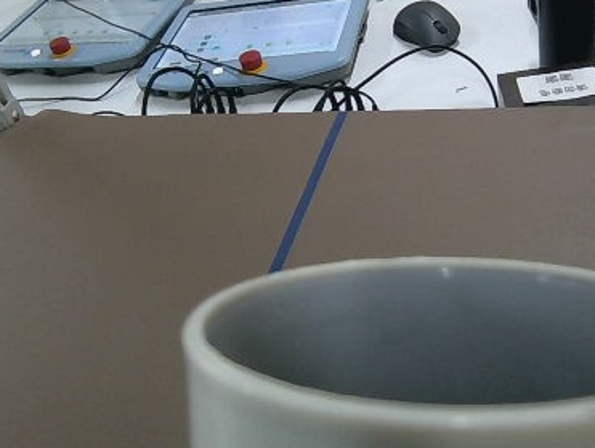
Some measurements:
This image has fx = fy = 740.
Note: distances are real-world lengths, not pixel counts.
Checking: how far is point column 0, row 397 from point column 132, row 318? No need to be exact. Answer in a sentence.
Point column 132, row 318 lies at a distance from point column 0, row 397 of about 101 millimeters.
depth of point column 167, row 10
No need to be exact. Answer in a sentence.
The range from the camera to point column 167, row 10 is 1149 millimeters.
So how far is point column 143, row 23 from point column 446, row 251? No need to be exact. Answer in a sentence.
Measured point to point, point column 143, row 23 and point column 446, row 251 are 760 millimeters apart.
